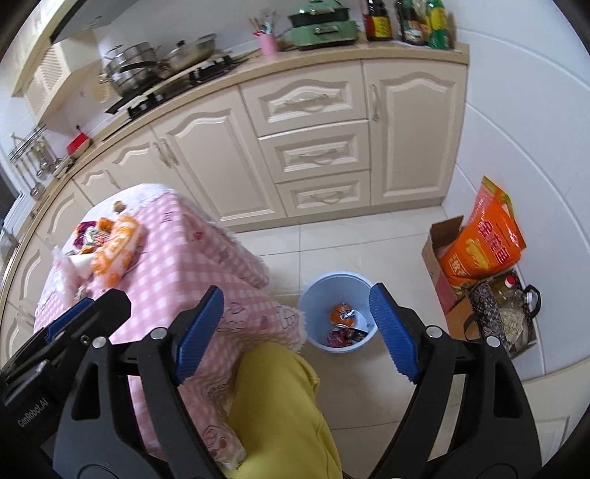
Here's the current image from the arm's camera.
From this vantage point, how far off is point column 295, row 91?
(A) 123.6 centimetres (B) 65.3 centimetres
B

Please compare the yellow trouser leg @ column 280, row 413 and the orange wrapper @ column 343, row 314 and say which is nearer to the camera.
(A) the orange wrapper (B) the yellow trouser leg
B

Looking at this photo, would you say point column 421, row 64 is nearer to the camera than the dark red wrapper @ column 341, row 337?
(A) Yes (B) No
A

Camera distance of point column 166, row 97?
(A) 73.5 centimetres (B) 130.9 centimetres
A

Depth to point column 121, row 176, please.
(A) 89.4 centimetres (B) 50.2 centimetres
A

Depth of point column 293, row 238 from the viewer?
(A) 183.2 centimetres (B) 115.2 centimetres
B

